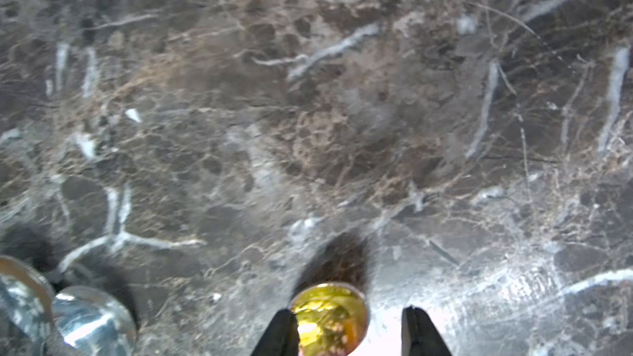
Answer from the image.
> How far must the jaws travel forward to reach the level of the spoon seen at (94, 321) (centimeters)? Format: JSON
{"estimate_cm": 4.7}
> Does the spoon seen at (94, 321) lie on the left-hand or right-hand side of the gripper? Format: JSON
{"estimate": "left"}
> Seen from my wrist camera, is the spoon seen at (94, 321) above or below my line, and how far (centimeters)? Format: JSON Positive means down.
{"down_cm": 6.9}
